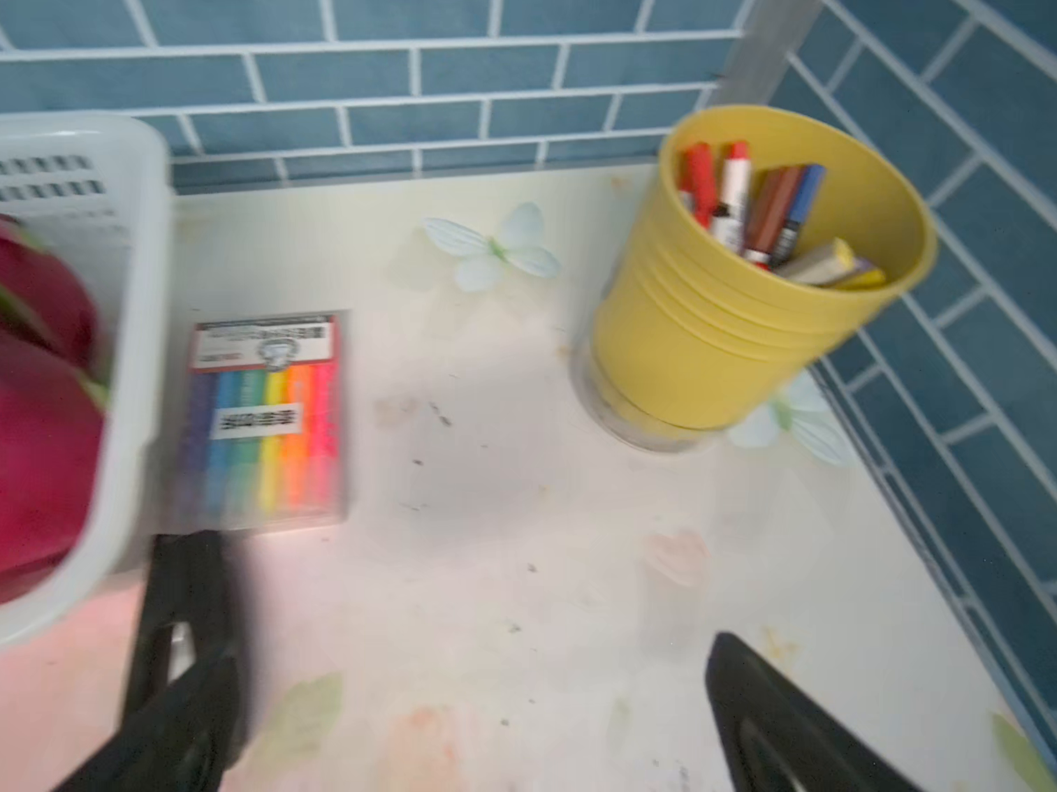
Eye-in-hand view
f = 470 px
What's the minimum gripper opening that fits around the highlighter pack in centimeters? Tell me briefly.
Maybe 9.7 cm.

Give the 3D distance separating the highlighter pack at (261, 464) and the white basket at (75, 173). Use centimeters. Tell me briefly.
Close to 20.5 cm.

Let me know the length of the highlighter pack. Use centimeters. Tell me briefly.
Maybe 13.9 cm.

